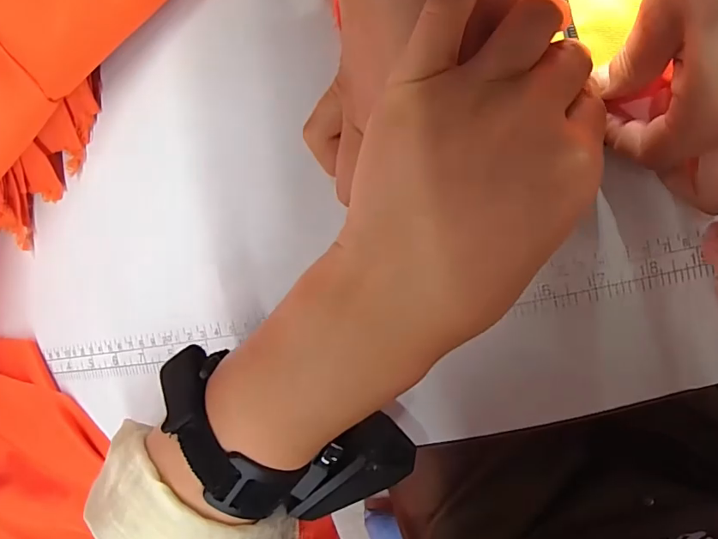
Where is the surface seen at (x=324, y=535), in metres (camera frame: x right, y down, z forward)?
(-0.079, 0.399, 0.738)

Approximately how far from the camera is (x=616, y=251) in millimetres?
216

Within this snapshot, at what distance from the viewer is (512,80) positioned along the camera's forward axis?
144mm

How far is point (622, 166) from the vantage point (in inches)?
8.38

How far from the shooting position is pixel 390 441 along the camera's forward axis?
0.727ft

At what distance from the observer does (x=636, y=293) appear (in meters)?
0.216

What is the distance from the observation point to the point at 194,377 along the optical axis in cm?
19.4

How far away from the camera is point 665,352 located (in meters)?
0.213

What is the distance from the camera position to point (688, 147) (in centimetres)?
15.8

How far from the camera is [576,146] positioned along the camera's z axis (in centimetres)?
13.6
